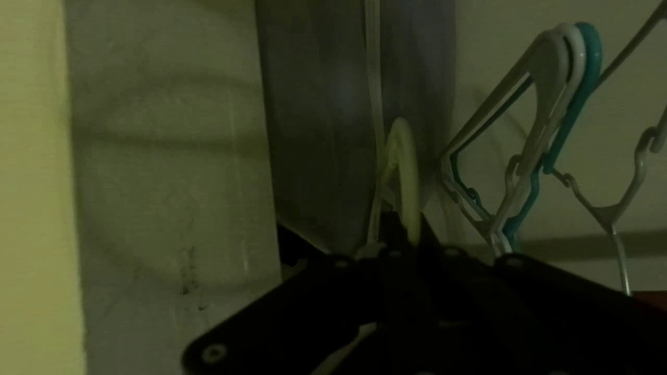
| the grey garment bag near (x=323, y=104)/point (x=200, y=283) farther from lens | The grey garment bag near (x=323, y=104). |
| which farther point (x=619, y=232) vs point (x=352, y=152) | Point (x=619, y=232). |
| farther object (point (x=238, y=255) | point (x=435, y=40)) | Point (x=435, y=40). |
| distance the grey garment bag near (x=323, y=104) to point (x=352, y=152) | 2.9 inches. |
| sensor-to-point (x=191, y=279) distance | 8.4 inches. |
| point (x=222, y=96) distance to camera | 9.6 inches. |
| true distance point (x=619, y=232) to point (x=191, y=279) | 23.1 inches. |
